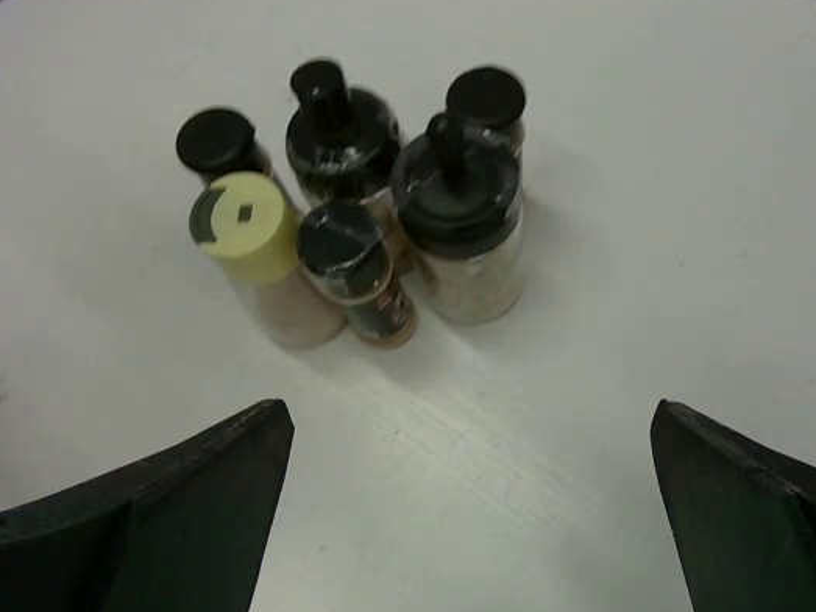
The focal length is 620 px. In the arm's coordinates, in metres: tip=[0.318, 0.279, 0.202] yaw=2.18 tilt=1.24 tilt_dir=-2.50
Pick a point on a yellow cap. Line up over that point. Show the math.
Yellow cap: at (242, 220)
Going straight down, the gripper lands at: (500, 503)
Error right in the image ≈ -0.114 m
Error up in the image ≈ 0.118 m
Image right, in the arm's axes = (cos(yaw), sin(yaw)) = (cos(2.18), sin(2.18)) = (-0.572, 0.820)
Image up, in the arm's axes = (-sin(yaw), cos(yaw)) = (-0.820, -0.572)
Move = error right · image right + error up · image up = -0.114 · (-0.572, 0.820) + 0.118 · (-0.820, -0.572) = (-0.032, -0.161) m
New position = tip + move = (0.318, 0.279) + (-0.032, -0.161) = (0.286, 0.118) m
Length of the move = √((-0.032)² + (-0.161)²) = 0.164 m
Lined up already (within 0.02 m)? 0.164 ≥ 0.02, so no
